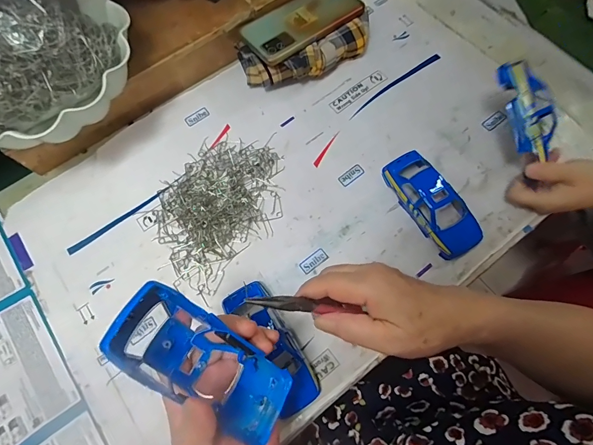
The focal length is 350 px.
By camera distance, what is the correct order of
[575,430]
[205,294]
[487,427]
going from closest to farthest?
[575,430]
[487,427]
[205,294]

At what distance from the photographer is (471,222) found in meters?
0.39

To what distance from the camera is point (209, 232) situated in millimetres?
406

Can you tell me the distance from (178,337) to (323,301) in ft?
0.37

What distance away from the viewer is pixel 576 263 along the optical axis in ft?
3.32

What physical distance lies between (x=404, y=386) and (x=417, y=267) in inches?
5.64

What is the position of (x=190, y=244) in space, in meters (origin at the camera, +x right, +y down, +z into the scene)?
(-0.124, 0.026, 0.408)

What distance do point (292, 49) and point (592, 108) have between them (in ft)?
1.29

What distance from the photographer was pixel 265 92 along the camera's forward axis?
0.48 meters

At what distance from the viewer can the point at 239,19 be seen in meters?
0.45

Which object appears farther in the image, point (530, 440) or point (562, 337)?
point (562, 337)

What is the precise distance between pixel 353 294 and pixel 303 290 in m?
0.04

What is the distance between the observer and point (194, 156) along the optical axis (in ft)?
1.47

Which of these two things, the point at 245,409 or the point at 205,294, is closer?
the point at 245,409

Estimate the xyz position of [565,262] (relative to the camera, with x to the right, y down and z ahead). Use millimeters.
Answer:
(796, 118, 1045)

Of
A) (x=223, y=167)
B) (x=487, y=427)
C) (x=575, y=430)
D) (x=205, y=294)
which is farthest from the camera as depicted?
(x=223, y=167)

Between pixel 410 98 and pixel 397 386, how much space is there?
36.9 cm

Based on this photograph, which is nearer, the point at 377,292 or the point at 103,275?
the point at 377,292

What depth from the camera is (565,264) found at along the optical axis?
1049 millimetres

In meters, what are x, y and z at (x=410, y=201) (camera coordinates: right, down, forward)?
(0.130, -0.024, 0.398)

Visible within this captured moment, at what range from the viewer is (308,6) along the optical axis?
45.2 centimetres

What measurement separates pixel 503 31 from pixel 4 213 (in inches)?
28.16

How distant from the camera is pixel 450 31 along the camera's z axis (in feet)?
1.64
